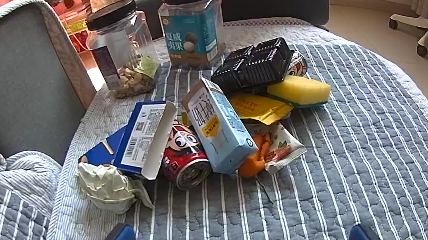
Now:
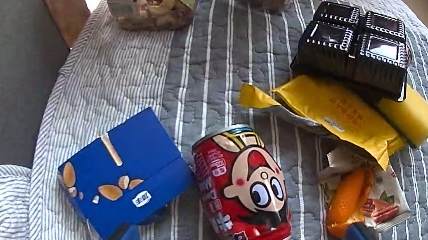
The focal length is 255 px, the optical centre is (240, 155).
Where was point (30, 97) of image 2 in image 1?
[64, 128]
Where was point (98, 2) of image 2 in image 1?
[101, 86]
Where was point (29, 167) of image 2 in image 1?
[61, 165]
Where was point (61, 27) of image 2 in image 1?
[80, 96]
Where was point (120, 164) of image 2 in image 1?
[112, 153]
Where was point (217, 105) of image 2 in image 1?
hidden
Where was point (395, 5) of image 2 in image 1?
[309, 33]
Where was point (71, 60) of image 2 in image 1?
[87, 115]
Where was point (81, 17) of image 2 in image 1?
[91, 92]
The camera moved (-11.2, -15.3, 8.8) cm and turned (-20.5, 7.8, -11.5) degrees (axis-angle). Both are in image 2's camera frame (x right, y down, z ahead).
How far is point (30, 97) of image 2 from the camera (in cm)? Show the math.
Match in image 1: (64, 128)
Lens distortion: too large to triangulate
Estimated depth ≈ 15.3 cm
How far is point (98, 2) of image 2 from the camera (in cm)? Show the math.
Match in image 1: (101, 86)
Lens distortion: too large to triangulate
Estimated depth ≈ 23.3 cm
